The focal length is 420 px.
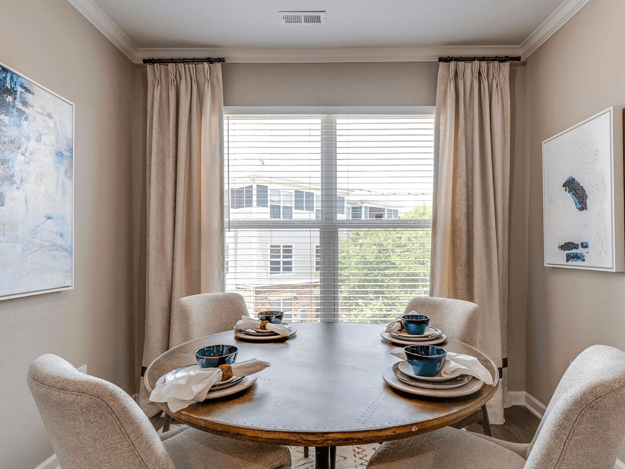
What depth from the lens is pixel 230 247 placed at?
3185 mm

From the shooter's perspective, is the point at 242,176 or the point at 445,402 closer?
the point at 445,402

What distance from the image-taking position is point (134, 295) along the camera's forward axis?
3.13 meters

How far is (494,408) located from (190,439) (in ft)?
7.07

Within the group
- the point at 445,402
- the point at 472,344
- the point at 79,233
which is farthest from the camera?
the point at 79,233

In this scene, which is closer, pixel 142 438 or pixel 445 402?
pixel 142 438

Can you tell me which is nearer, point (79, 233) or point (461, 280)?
point (79, 233)

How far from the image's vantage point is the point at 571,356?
242 centimetres

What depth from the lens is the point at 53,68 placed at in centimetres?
226

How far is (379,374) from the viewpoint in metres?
1.36

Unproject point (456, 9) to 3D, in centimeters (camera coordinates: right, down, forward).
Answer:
(88, -135, 252)

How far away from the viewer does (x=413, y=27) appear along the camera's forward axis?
273cm

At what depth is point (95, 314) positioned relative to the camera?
2.62 meters

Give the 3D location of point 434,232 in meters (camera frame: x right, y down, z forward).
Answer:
(0.88, -0.01, 2.95)

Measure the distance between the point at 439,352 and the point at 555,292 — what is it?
1816mm

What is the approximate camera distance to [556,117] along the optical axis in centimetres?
262

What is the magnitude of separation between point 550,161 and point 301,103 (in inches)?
68.6

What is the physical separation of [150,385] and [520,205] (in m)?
2.75

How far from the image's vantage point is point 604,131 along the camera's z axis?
6.80 ft

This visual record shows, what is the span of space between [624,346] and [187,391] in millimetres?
2076

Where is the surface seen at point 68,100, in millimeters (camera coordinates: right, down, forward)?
(-1326, -732, 2358)

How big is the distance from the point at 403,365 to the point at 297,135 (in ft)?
7.37

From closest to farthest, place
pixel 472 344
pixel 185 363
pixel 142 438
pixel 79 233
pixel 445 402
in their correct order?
pixel 142 438
pixel 445 402
pixel 185 363
pixel 472 344
pixel 79 233
